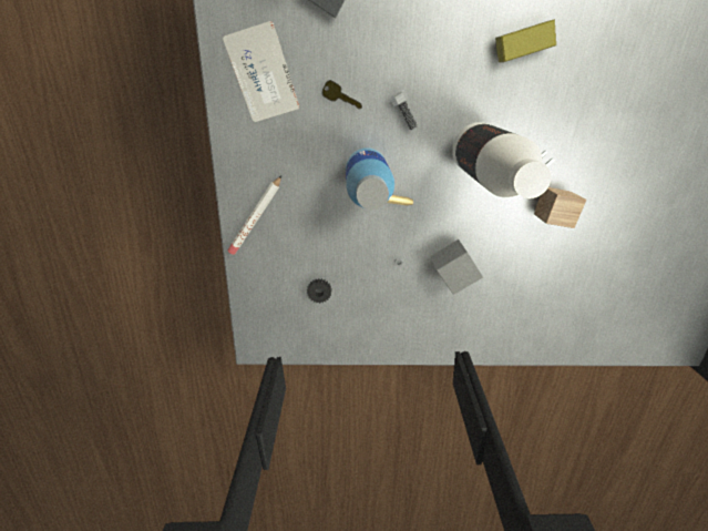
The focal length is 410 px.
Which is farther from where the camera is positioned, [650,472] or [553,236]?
[650,472]

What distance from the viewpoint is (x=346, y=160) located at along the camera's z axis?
1.558 ft

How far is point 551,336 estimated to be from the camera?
0.589 meters

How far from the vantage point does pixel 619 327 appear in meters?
0.585

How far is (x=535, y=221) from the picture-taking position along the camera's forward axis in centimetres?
51.3

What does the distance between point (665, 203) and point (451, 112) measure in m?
0.296

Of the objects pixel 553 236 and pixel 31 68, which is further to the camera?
pixel 31 68

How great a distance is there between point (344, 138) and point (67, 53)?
3.207 ft

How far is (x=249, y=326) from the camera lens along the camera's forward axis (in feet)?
1.865

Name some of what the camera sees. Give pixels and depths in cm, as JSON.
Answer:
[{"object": "bolt", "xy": [404, 108], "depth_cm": 44.1}, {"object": "bottle", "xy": [369, 179], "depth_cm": 37.7}, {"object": "pencil", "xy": [254, 216], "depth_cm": 49.1}, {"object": "card", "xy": [262, 71], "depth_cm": 43.3}, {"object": "plug", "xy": [400, 200], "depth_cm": 48.7}, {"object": "block", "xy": [455, 267], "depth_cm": 49.1}]

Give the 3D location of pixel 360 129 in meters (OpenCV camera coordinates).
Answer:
(0.007, -0.153, 0.461)

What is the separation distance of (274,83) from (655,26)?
400 millimetres

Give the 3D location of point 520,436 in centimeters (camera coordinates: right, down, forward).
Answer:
(65.9, 67.6, 163.5)

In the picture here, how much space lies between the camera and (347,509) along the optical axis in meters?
1.798

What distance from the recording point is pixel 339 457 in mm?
1659

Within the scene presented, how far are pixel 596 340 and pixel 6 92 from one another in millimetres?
1439

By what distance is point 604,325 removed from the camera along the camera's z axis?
583 millimetres

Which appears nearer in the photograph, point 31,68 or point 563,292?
point 563,292
